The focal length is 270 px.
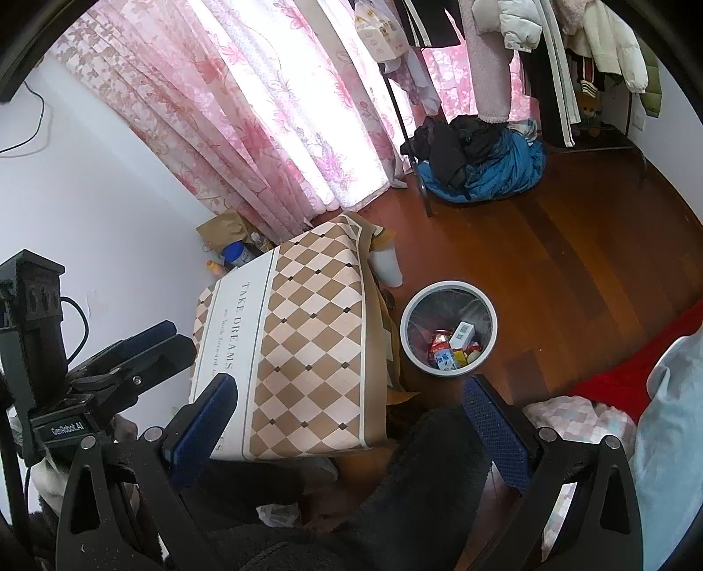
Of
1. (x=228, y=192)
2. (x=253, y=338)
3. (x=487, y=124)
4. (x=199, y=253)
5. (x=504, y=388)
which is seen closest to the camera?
(x=253, y=338)

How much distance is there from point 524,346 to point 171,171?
5.546ft

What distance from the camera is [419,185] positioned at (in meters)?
1.061

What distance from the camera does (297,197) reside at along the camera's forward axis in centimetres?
127.8

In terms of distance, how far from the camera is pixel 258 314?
0.680 metres

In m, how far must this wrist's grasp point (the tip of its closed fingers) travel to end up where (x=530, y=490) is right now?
0.097

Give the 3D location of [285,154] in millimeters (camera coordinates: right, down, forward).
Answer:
(-291, -652, 1094)

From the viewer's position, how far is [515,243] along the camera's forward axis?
2.995ft

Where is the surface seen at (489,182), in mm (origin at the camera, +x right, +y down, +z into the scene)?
(567, -468, 921)

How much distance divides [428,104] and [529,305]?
895 mm

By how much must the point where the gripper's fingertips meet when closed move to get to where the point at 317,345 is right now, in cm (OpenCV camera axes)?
(-6.9, 6.4, 43.0)

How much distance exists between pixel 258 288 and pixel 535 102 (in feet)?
5.250

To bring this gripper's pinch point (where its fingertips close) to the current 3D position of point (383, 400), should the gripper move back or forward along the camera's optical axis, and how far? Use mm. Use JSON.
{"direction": "forward", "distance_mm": 319}

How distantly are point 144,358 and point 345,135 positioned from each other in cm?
117.2

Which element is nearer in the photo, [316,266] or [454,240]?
[316,266]

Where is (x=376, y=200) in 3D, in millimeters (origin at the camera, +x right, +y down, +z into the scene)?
(142, -510, 1352)

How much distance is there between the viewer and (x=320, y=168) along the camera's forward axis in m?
1.107

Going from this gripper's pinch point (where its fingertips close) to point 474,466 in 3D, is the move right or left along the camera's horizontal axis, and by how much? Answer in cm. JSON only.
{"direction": "right", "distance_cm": 17.5}

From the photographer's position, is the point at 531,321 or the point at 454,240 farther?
the point at 454,240

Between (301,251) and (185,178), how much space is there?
93.9 centimetres

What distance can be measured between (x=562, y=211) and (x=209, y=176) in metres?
1.546

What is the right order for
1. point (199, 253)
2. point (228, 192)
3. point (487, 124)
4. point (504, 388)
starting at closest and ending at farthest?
point (504, 388)
point (487, 124)
point (228, 192)
point (199, 253)

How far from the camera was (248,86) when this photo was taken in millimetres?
763

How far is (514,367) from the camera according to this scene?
2.406ft

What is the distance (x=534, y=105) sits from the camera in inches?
35.94

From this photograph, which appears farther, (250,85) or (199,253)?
(199,253)

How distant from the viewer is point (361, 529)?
0.982ft
